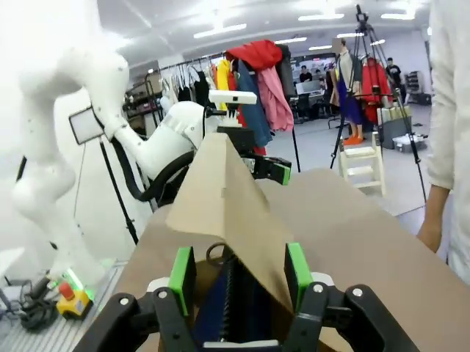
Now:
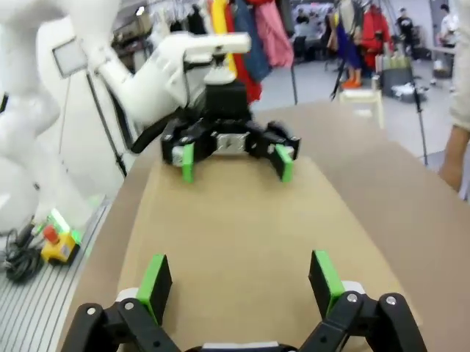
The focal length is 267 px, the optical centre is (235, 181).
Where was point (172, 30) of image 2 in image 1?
[179, 98]
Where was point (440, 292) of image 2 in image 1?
hidden
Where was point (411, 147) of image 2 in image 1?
[414, 198]
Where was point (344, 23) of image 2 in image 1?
[344, 78]
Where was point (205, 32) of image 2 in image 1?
[210, 100]
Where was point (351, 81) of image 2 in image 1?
[353, 136]
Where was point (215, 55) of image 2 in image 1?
moved
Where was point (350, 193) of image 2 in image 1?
[334, 260]
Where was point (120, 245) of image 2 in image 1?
hidden
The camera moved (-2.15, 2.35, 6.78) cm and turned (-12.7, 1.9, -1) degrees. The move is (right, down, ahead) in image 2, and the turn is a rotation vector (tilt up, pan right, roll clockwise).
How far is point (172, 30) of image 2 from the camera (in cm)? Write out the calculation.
Match in image 1: (179, 98)
Lens distortion: too large to triangulate
Depth ≈ 155.1 cm
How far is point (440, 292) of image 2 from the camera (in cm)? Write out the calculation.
Match in image 1: hidden, so can't triangulate
Depth ≈ 20.4 cm
